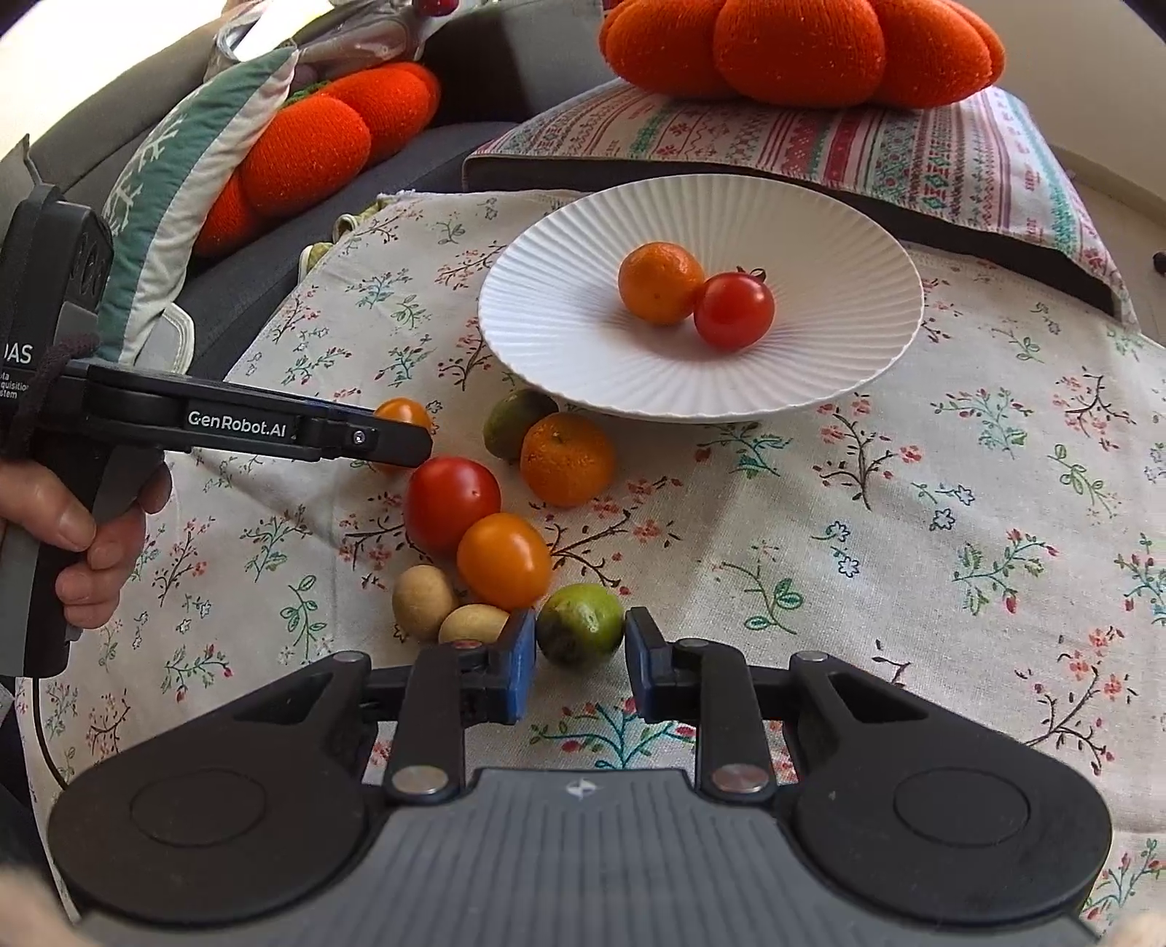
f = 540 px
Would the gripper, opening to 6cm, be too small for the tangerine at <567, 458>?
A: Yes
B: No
B

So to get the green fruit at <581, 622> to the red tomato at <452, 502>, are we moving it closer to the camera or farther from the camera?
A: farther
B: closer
A

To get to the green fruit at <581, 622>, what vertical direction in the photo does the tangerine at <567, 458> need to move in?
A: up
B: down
B

